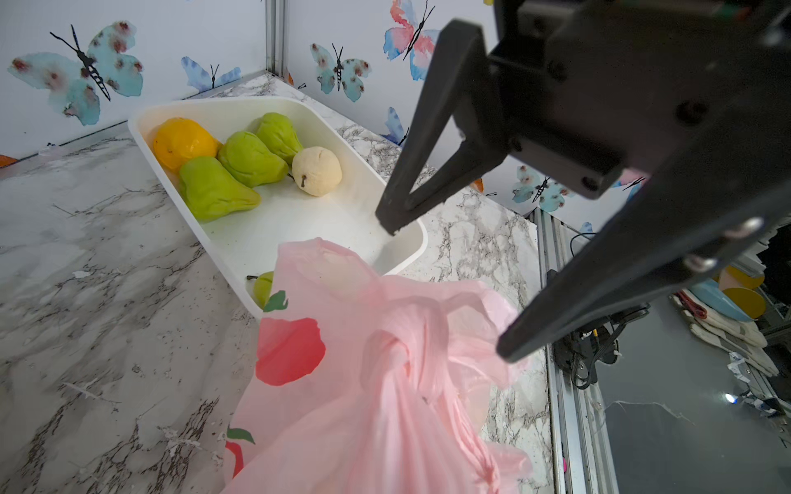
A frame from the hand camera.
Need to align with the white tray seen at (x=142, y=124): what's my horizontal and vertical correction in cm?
That's 30.8 cm to the left and 6.6 cm up.
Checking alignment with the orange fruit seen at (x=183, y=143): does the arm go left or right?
The answer is left.
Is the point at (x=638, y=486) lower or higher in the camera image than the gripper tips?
The point at (x=638, y=486) is lower in the camera image.
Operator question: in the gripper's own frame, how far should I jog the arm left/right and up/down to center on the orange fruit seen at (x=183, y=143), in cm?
To line the gripper up with the orange fruit seen at (x=183, y=143) in its own frame, it should move 26.6 cm to the left and 4.5 cm up.
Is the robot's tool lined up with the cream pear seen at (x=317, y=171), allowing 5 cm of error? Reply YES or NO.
NO
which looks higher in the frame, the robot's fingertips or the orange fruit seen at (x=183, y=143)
The orange fruit seen at (x=183, y=143) is higher in the frame.
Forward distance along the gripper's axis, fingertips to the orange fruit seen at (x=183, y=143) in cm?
Roughly 29.9 cm ahead of the tips.
